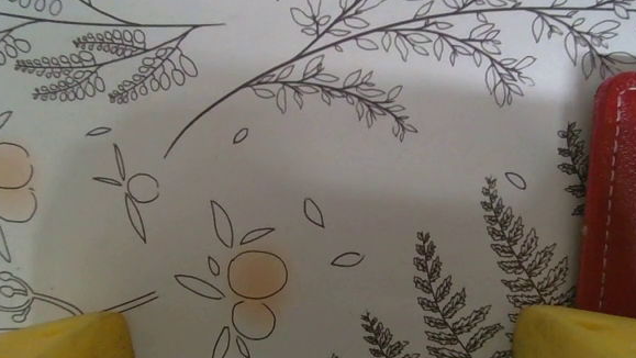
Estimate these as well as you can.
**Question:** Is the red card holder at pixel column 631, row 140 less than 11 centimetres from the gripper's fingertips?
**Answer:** Yes

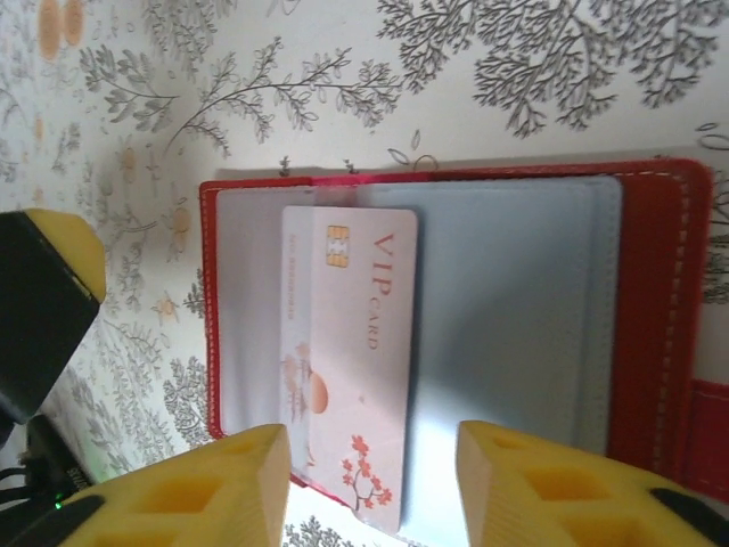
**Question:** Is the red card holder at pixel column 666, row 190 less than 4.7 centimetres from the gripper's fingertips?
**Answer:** No

